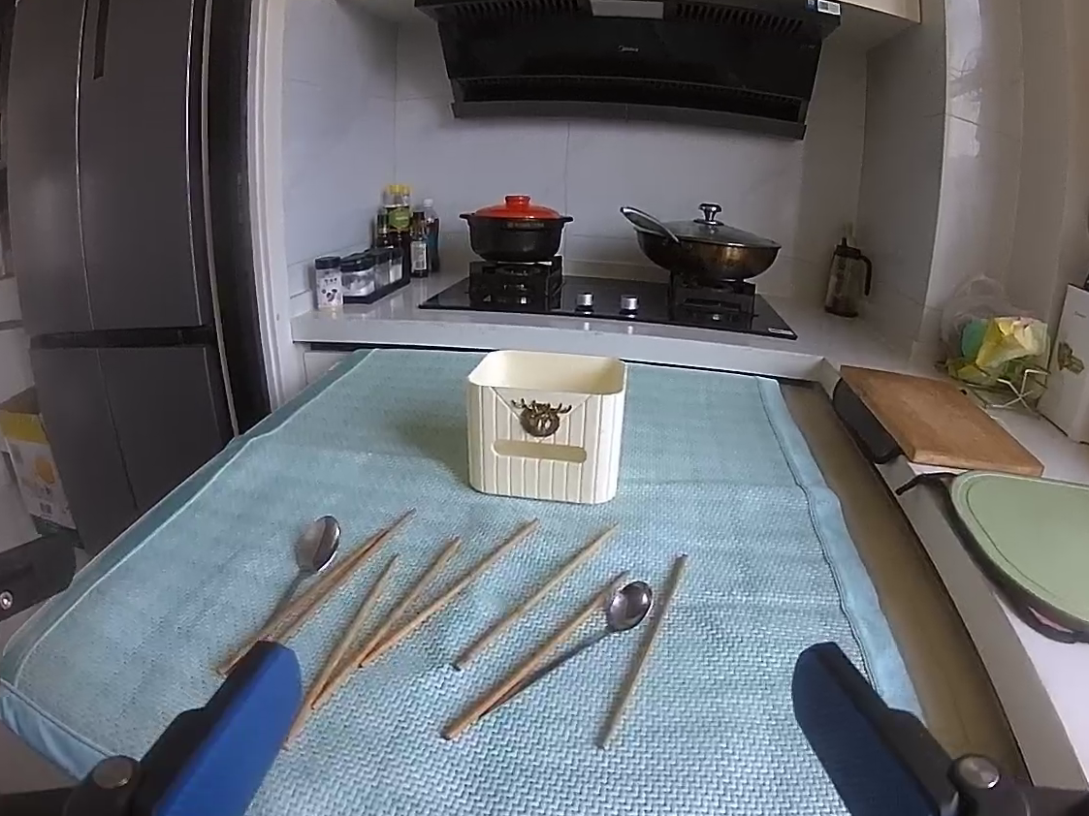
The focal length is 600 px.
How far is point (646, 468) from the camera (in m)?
0.714
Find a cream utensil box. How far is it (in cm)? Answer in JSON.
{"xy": [545, 416], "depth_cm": 59.4}
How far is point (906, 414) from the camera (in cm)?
68.9
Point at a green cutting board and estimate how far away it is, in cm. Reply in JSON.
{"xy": [1025, 525], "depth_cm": 45.7}
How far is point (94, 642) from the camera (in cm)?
39.7
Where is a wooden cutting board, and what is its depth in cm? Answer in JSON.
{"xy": [939, 424], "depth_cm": 66.5}
